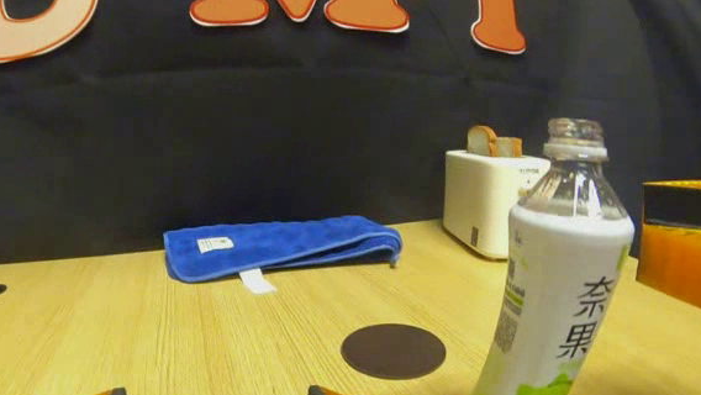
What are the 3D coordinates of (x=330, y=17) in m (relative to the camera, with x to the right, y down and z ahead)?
(-0.009, -0.329, 0.587)

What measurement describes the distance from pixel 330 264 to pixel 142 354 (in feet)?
1.047

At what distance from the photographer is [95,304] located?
15.99 inches

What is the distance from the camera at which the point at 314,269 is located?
563 millimetres

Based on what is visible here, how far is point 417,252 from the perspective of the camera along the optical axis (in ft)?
2.027

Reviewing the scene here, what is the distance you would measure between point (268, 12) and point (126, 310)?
21.28 inches

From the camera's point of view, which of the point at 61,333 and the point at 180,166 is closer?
the point at 61,333

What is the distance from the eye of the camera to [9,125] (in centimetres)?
44.7

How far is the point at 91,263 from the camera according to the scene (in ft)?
1.783

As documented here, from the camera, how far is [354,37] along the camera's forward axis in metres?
0.616

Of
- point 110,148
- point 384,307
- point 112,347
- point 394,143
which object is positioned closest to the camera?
point 112,347

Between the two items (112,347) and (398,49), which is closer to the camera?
(112,347)

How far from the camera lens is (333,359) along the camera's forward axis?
329 millimetres

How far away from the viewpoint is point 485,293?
0.471m

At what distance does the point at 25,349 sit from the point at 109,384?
0.422 feet

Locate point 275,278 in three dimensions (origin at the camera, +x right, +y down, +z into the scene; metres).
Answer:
(-0.101, 0.127, 0.531)

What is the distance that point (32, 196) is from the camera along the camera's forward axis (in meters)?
0.496

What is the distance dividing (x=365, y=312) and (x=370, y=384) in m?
0.135

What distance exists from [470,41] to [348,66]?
0.815 feet

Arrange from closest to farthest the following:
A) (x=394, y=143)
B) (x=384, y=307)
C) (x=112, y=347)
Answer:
(x=112, y=347) < (x=384, y=307) < (x=394, y=143)

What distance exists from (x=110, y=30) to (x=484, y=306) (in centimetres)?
67.8

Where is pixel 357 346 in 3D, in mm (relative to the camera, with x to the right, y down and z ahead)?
(14, 156, 352)

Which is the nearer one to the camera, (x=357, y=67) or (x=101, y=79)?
(x=101, y=79)
